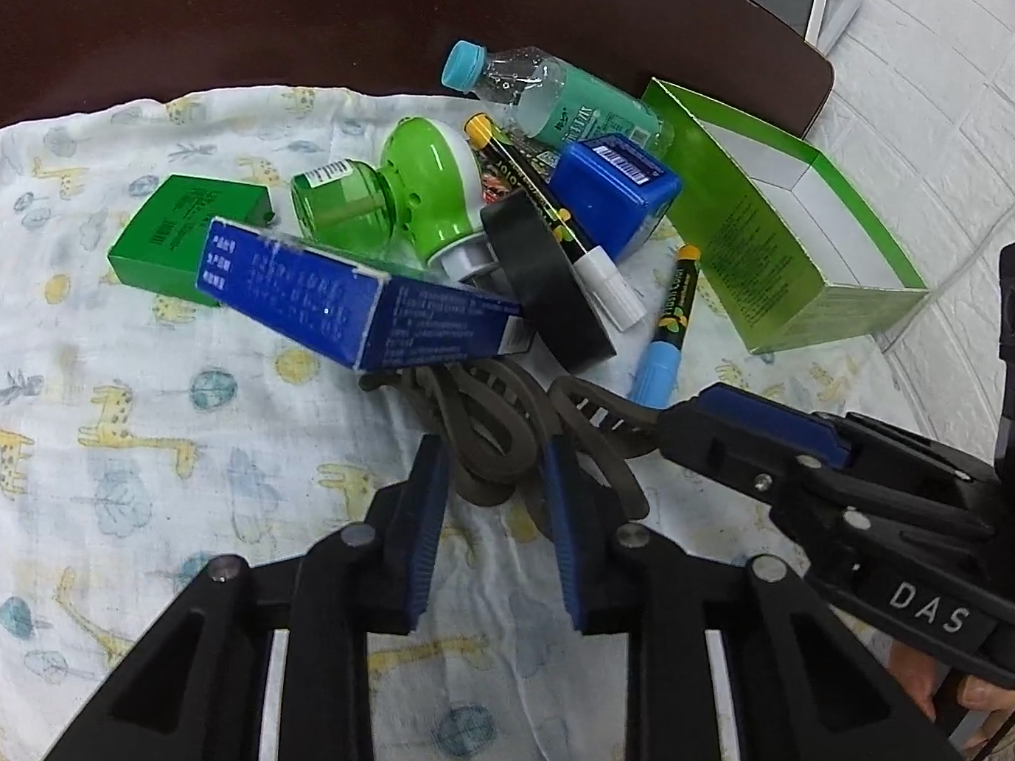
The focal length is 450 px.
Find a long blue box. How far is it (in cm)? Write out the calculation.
Position in the image: (355, 312)
Endpoints: (343, 366), (371, 267)
Apparent span = √((371 − 343)² + (366 − 267)²) = 103 px
Real span ≈ 1.7 cm
Distance from the camera = focal length × real span ÷ apparent span = 450 × 1.7 ÷ 103 = 7.4 cm
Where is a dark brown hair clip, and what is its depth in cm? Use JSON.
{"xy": [495, 437], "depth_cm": 13.5}
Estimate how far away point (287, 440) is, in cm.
13.5
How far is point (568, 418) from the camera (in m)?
0.13
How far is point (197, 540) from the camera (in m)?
0.11
